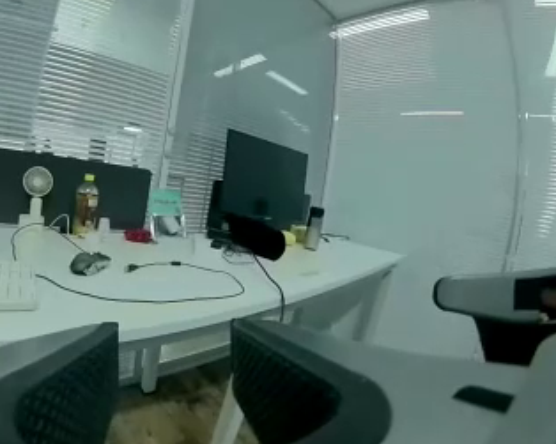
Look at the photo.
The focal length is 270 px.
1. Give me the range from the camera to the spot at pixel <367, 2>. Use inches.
66.6 inches
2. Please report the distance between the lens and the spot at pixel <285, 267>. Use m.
0.912 metres
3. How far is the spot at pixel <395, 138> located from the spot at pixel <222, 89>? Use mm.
1144 millimetres
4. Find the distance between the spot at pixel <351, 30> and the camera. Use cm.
181.5 centimetres
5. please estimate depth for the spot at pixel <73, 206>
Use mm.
676 millimetres
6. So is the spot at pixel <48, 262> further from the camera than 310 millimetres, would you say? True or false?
true
